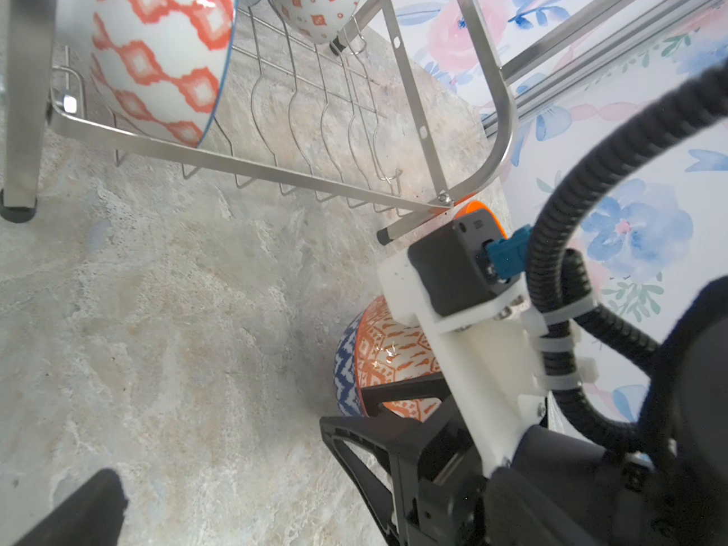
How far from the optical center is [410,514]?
0.161 m

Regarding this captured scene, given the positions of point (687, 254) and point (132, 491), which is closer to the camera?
point (132, 491)

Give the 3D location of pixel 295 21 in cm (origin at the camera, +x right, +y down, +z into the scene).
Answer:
(-5.4, -18.0, 28.1)

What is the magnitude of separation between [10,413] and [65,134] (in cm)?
11.7

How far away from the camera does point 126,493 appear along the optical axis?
0.170 metres

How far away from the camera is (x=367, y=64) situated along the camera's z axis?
49.8 centimetres

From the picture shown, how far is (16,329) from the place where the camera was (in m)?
0.153

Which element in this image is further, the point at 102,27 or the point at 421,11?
the point at 421,11

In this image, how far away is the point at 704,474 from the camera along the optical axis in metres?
0.088

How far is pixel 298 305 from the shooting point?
290 millimetres

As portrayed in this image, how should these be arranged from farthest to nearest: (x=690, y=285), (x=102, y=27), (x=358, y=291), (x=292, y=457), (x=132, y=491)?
(x=690, y=285), (x=358, y=291), (x=292, y=457), (x=132, y=491), (x=102, y=27)

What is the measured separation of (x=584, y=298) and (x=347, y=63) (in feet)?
1.394

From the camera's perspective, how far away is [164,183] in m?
0.231

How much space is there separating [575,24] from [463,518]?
0.305 meters

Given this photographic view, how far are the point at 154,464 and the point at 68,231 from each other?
125 millimetres

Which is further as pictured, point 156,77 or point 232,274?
point 232,274

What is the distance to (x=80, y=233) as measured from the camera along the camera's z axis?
185mm

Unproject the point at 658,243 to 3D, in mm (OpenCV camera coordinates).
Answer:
(452, -44, 674)

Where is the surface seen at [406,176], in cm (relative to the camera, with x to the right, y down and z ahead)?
(4.8, -11.2, 48.4)

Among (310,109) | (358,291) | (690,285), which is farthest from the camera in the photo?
(690,285)

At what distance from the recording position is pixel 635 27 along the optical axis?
679mm

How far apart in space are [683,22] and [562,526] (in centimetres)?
83.6

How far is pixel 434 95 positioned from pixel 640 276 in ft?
1.410
